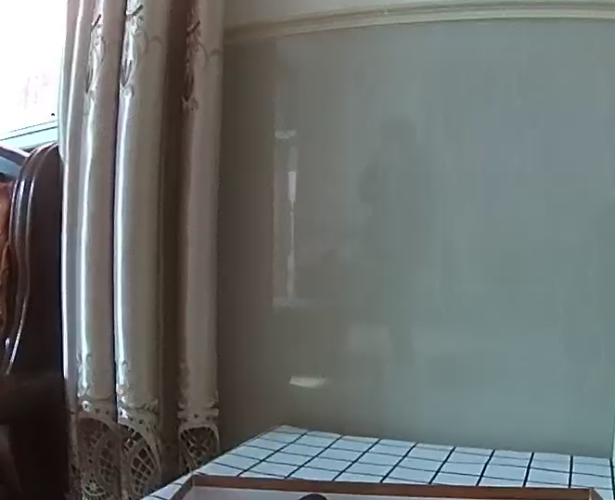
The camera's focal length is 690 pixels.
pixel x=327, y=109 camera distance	93.2 cm.
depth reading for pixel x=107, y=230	86.9 cm.
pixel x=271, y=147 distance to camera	96.0 cm.
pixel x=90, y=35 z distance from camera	90.9 cm.
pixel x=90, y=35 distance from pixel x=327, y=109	34.8 cm.
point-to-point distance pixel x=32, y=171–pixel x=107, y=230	19.3 cm.
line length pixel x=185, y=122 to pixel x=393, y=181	28.3 cm.
